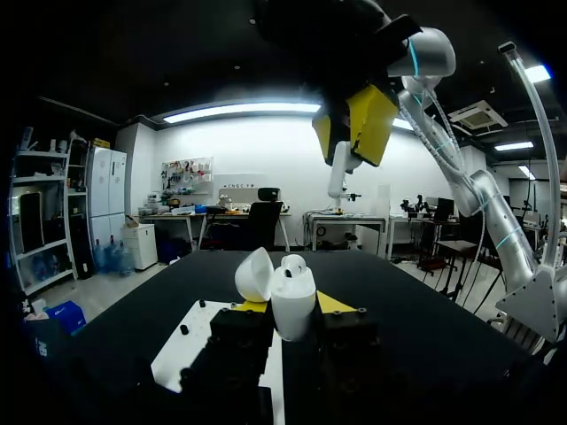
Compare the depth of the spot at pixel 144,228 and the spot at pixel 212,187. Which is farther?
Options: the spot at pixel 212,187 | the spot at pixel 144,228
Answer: the spot at pixel 212,187
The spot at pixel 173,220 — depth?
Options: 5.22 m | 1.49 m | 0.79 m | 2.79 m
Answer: 2.79 m
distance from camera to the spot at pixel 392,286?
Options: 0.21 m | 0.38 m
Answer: 0.38 m
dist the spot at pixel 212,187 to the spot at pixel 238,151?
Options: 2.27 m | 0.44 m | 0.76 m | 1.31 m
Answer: 0.76 m
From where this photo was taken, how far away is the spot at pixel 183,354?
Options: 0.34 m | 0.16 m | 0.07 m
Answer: 0.16 m
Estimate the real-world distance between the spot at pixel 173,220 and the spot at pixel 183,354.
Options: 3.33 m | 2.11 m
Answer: 3.33 m
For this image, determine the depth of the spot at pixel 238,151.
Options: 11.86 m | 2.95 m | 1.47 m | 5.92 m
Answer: 2.95 m
